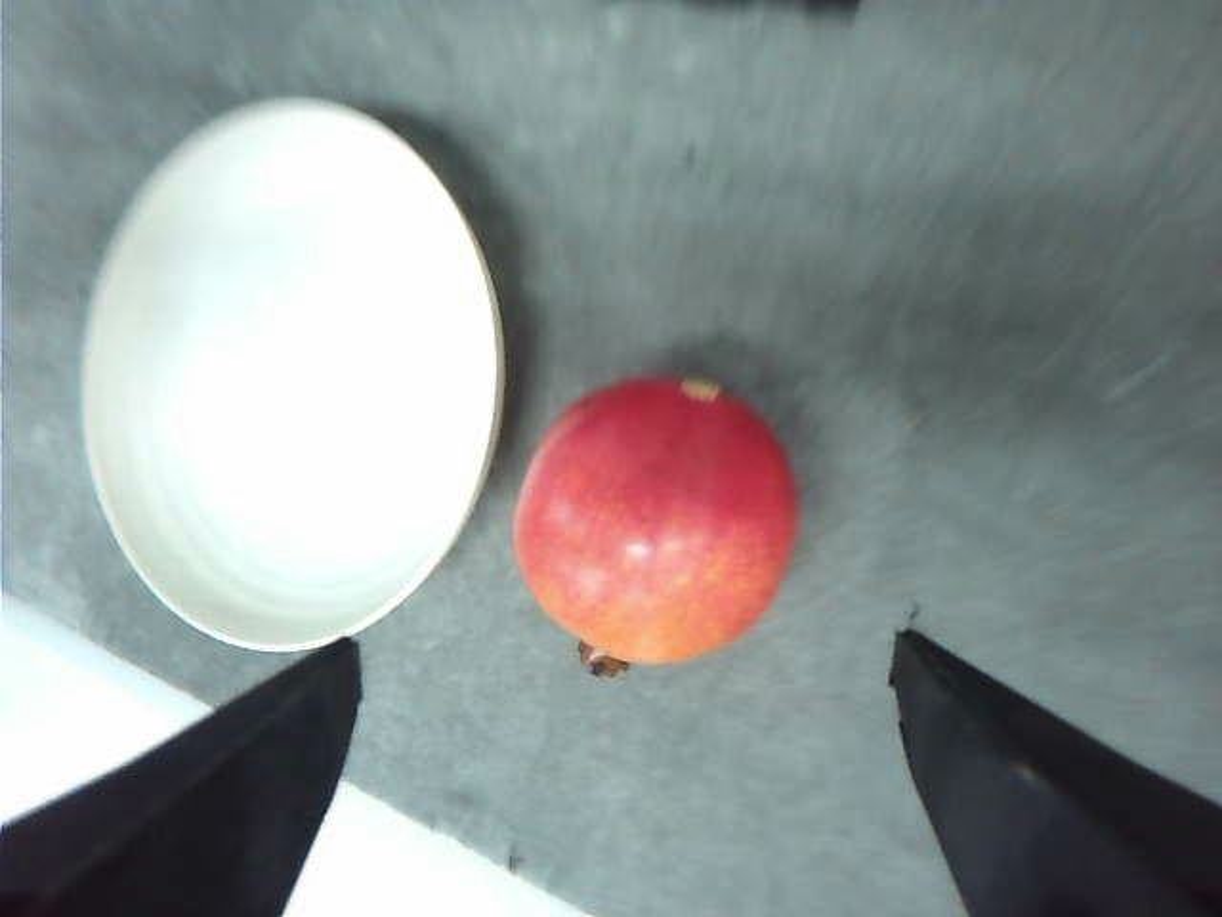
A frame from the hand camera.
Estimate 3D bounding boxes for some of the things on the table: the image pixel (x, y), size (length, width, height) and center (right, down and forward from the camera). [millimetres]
1. red pomegranate: [655, 522], [74, 72, 73], [19, 17, 246] mm

